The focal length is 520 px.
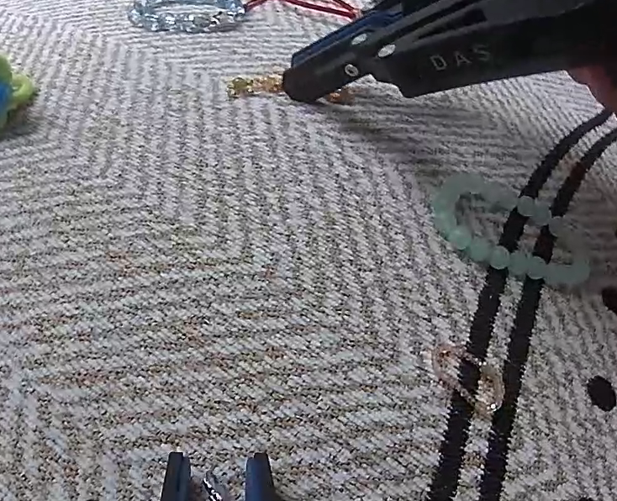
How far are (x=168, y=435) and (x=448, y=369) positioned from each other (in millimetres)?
86

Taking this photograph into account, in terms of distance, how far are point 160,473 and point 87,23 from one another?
0.26 m

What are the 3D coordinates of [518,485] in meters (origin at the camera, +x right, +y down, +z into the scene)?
(0.065, 0.065, 0.133)

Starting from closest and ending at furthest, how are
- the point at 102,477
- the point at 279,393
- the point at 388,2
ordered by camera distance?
the point at 102,477 → the point at 279,393 → the point at 388,2

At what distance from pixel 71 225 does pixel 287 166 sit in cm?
8.4

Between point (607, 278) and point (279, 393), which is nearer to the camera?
point (279, 393)

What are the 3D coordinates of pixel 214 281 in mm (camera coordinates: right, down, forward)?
(-29, 9, 159)

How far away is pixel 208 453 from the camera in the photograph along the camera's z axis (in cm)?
12.4

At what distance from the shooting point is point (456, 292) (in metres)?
0.17

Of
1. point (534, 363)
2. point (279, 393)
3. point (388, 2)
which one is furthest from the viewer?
point (388, 2)

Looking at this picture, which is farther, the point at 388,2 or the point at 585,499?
the point at 388,2

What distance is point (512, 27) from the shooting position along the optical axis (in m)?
0.13

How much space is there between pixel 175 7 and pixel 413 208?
0.650ft

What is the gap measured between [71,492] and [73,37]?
0.24 meters

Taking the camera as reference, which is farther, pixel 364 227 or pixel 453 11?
pixel 364 227

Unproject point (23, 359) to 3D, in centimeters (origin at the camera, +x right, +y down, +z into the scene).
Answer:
(-8.2, 3.0, 13.1)

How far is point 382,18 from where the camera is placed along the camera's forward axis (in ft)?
0.66

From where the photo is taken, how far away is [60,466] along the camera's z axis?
114 millimetres

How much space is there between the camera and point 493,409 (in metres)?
0.15

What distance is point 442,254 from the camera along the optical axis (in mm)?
185

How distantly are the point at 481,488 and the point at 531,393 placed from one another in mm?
39

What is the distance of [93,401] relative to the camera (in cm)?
12.7

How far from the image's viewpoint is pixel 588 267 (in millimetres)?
197
